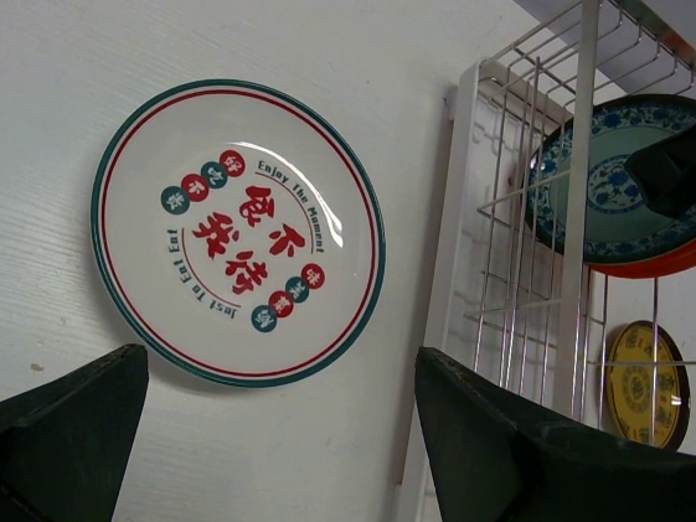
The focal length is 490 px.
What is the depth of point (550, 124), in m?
0.483
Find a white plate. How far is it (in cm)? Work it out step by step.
Pixel: (240, 238)
Edge pixels: (238, 82), (238, 384)
Apparent span = 384 - 82 = 302 px
True span: about 19.5 cm
Depth = focal length * true span / apparent span = 490 * 19.5 / 302 = 31.6 cm
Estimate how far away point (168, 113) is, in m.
0.298
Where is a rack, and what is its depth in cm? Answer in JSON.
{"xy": [524, 329], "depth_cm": 44.7}
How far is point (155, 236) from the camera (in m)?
0.299
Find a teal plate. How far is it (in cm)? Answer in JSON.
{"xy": [625, 234], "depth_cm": 38.4}
